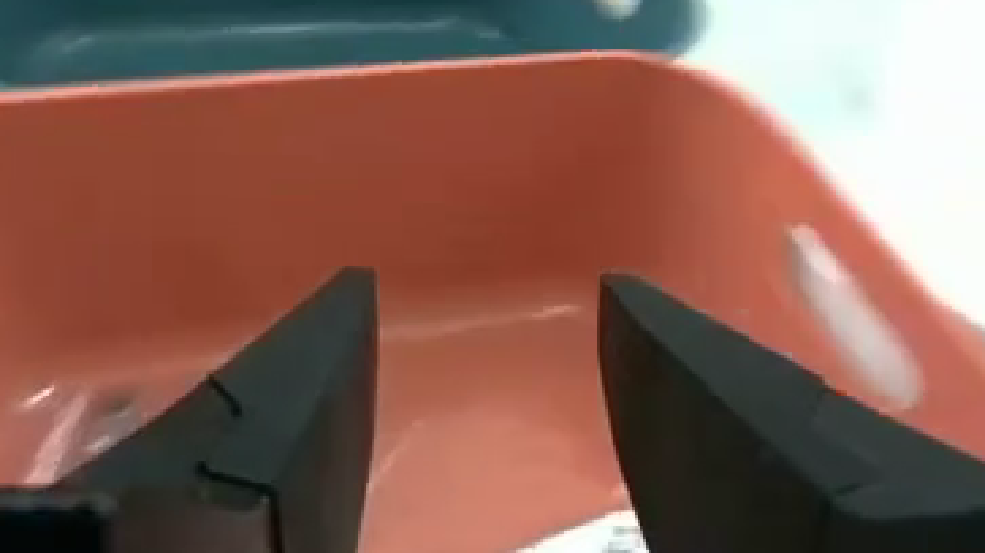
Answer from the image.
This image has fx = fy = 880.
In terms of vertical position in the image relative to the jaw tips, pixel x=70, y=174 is further up.
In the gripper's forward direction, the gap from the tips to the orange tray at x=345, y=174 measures 3.9 inches.
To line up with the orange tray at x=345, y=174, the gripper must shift left.
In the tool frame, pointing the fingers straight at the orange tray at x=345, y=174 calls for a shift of 1.0 inches to the left and 0.8 inches down.
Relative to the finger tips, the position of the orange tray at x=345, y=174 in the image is higher.
